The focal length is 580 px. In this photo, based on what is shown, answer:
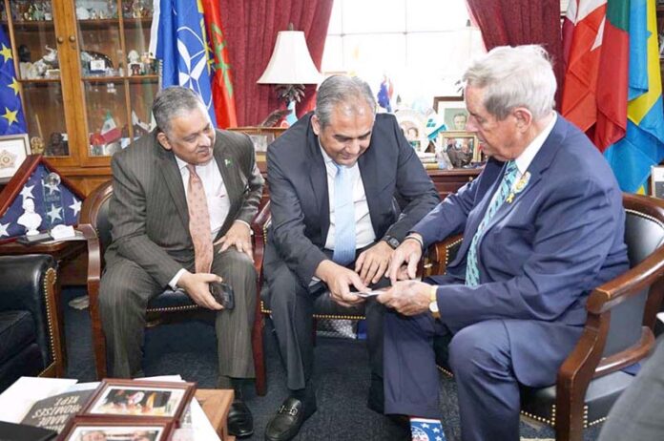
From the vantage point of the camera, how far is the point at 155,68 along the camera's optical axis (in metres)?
3.25

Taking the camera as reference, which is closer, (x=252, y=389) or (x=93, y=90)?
(x=252, y=389)

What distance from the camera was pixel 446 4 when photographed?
3.41 m

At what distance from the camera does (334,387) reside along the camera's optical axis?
7.53ft

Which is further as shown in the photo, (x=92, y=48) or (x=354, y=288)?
(x=92, y=48)

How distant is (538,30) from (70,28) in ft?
7.99

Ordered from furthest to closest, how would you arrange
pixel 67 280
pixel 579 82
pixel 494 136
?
pixel 67 280, pixel 579 82, pixel 494 136

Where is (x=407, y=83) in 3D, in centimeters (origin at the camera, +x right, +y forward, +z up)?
(44, 342, 80)

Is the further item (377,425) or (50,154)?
(50,154)

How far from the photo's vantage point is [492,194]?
1826 mm

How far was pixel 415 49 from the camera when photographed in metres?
3.47

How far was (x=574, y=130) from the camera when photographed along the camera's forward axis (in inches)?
63.3

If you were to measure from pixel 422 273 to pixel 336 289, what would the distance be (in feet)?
1.29

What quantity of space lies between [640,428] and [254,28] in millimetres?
2886

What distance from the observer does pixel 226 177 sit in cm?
235

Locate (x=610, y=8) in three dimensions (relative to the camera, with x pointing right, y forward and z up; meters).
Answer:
(1.32, 2.78, 1.01)

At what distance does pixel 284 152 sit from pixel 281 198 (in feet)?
0.56

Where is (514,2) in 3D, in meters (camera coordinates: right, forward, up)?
(0.93, 2.98, 1.11)

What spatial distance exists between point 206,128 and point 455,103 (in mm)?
1419

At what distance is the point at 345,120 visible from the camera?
1897 mm

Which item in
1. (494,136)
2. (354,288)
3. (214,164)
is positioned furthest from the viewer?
(214,164)

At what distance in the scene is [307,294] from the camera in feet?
6.72

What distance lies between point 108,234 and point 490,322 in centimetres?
166
